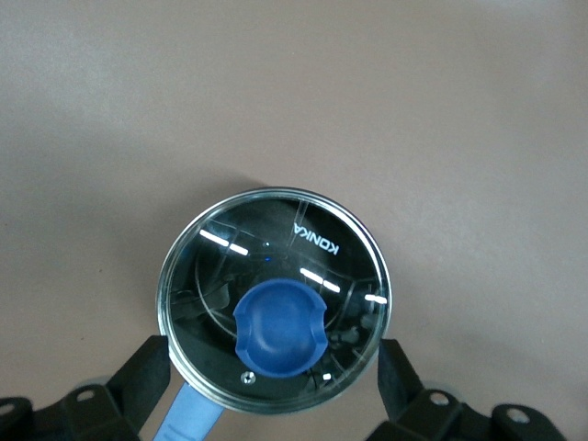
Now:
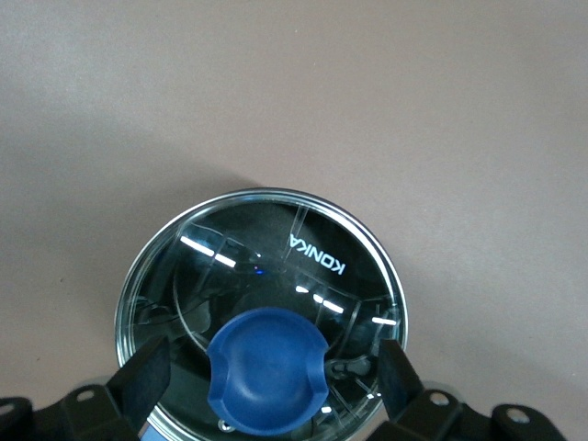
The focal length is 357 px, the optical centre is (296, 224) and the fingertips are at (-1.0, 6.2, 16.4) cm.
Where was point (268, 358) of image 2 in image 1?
[280, 318]
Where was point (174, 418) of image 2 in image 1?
[204, 376]
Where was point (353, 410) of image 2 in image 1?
[345, 372]
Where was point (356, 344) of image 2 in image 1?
[350, 319]
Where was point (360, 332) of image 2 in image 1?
[354, 308]
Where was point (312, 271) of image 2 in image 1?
[313, 255]
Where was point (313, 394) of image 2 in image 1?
[316, 345]
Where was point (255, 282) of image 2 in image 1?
[265, 266]
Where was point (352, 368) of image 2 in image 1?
[345, 338]
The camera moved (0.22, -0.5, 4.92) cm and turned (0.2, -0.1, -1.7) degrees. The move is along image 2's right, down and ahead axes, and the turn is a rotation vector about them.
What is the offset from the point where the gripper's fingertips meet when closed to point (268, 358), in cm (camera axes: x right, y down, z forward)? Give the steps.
Match in image 1: (280, 318)
Lens distortion: small
Corrected for the turn = (280, 318) rotated by (-0.2, 0.1, 1.7) degrees = (278, 319)
Parallax in y = 319 - 358 = -39 px
Pixels from centre = 319 - 224 = 95 px
Depth = (focal length * move down - pixels from centre * move ahead) / parallax = (357 * (-0.5) - 95 * 4.92) / (-39) = (-178.5 - 467.4) / (-39) = -645.9 / (-39) = 16.6 cm
Right of the camera = (x - centre x) * depth / focal length = (268 - 296) * 16.6 / 357 = -1.3 cm
Down from the camera = (y - centre y) * depth / focal length = (358 - 224) * 16.6 / 357 = 6.2 cm
Offset = (right, down, depth) - fingertips = (-1.3, 6.2, 16.6) - (-1.0, 6.2, 16.4) = (-0.3, 0.0, 0.2) cm
Would the fingertips close on that exact spot? yes
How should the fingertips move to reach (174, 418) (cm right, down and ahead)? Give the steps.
Match in image 1: (204, 376)
Lens distortion: small
Corrected for the turn = (204, 376) rotated by (-0.2, 0.1, 1.7) degrees = (200, 375)
Parallax in y = 375 - 418 = -43 px
Pixels from centre = 375 - 224 = 151 px
Depth = (focal length * move down - pixels from centre * move ahead) / parallax = (357 * (-0.5) - 151 * 4.92) / (-43) = (-178.5 - 742.92) / (-43) = -921.42 / (-43) = 21.4 cm
Right of the camera ≈ -7.4 cm
Down from the camera ≈ 11.8 cm
Offset = (right, down, depth) - fingertips = (-7.4, 11.8, 21.4) - (-1.0, 6.2, 16.4) = (-6.4, 5.6, 5.0) cm
Would the fingertips close on that exact spot? no
